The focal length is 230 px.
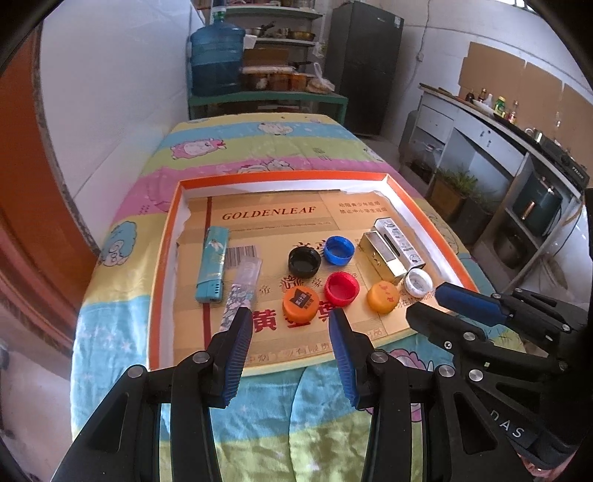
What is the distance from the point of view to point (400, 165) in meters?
1.551

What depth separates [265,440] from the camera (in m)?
0.119

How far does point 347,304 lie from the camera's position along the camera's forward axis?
0.652ft

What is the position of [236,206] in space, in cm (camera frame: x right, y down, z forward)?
(-7.0, -6.0, 27.7)

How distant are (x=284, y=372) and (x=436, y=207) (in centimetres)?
150.5

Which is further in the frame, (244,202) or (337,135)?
(337,135)

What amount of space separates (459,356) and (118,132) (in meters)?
0.466

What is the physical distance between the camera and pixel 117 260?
204mm

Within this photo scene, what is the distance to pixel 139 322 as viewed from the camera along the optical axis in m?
0.162

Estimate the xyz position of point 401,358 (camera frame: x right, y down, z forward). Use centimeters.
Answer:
(9.0, 8.6, 16.0)

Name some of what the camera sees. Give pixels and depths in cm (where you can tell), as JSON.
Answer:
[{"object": "label", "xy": [300, 305], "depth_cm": 18.1}, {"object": "striped cartoon quilt", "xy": [259, 148], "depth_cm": 41.1}, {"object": "white tin", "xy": [400, 243], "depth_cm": 24.2}, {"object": "dark fridge", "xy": [365, 67], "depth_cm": 152.4}, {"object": "counter", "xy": [500, 141]}, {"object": "water jug", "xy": [217, 59]}]

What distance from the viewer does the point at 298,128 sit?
524mm

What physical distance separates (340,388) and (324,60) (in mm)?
2488

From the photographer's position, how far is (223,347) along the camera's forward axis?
0.085m

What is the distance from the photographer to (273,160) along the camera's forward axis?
372 millimetres

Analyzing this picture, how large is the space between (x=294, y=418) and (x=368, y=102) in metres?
2.462

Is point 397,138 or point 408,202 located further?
point 397,138

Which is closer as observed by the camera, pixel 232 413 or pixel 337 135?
pixel 232 413
